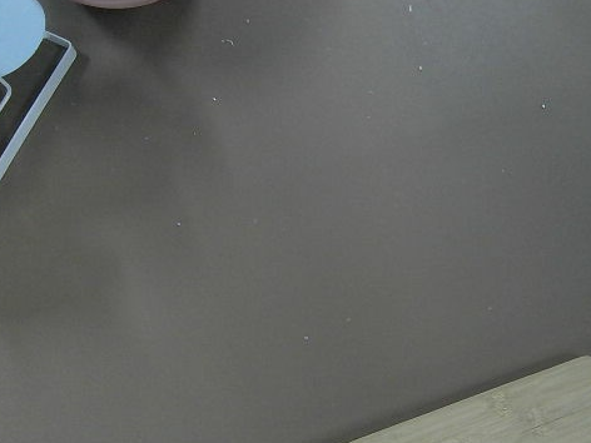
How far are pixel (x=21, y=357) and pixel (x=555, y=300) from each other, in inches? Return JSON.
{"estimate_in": 16.3}

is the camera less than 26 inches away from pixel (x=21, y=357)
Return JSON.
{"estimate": true}

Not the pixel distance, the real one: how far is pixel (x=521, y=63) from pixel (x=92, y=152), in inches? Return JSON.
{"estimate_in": 15.0}

